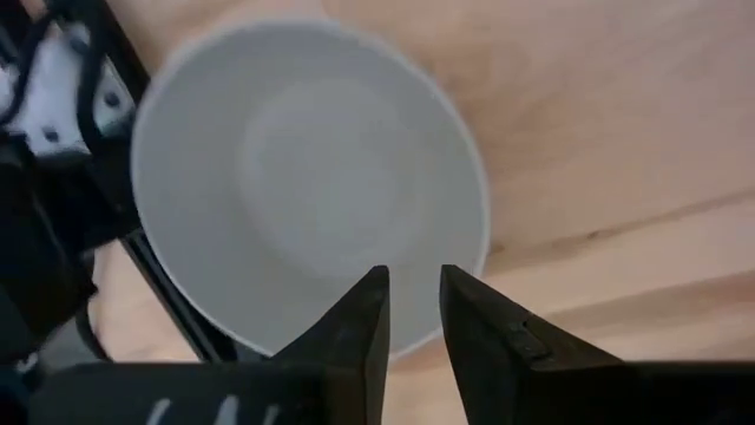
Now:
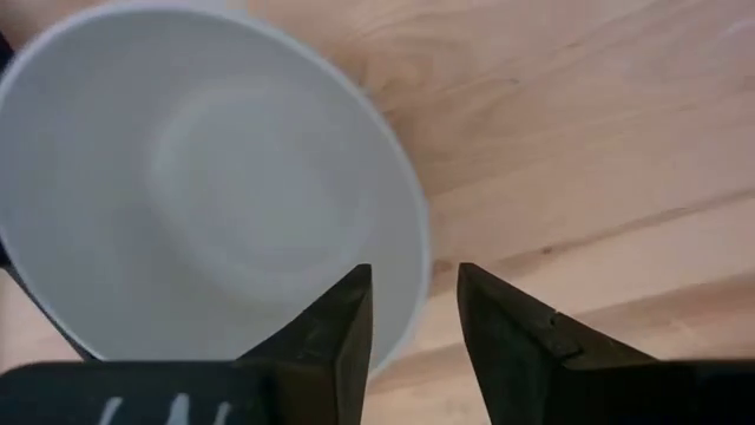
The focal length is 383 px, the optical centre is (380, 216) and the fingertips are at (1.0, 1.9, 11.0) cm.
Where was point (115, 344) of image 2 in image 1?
[212, 301]
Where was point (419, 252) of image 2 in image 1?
[478, 233]
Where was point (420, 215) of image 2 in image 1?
[483, 199]
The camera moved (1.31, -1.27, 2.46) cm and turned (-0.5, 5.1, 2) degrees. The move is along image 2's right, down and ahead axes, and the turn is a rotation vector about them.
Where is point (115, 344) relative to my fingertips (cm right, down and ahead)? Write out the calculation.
In image 1: (212, 301)
Lens distortion: small
Without the rotation = (212, 301) rotated by (0.5, -5.1, -2) degrees = (173, 308)
Disparity in x = 173 - 115 = 58 px
Pixels from centre = 173 - 380 = -207 px
Depth = (focal length * move right - pixels from centre * move ahead) / disparity = (383 * 1.31 - (-207) * 2.46) / 58 = (501.73 - (-509.22)) / 58 = 1010.95 / 58 = 17.4 cm
Right of the camera ~ -12.2 cm
Down from the camera ~ 5.9 cm
Offset = (right, down, depth) - fingertips = (-12.2, 5.9, 17.4) - (1.0, 1.9, 11.0) = (-13.2, 4.0, 6.4) cm
Between the fingers? no
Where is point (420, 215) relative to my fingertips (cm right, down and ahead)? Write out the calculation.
In image 1: (483, 199)
Lens distortion: small
Without the rotation = (483, 199) rotated by (0.5, -5.1, -2) degrees = (447, 193)
Disparity in x = 447 - 420 = 27 px
Pixels from centre = 447 - 380 = 67 px
Depth = (focal length * move right - pixels from centre * move ahead) / disparity = (383 * 1.31 - 67 * 2.46) / 27 = (501.73 - 164.82) / 27 = 336.91 / 27 = 12.5 cm
Right of the camera = (x - centre x) * depth / focal length = (420 - 380) * 12.5 / 383 = 1.3 cm
Down from the camera = (y - centre y) * depth / focal length = (215 - 216) * 12.5 / 383 = 0.0 cm
Offset = (right, down, depth) - fingertips = (1.3, 0.0, 12.5) - (1.0, 1.9, 11.0) = (0.3, -1.9, 1.5) cm
Between the fingers? no
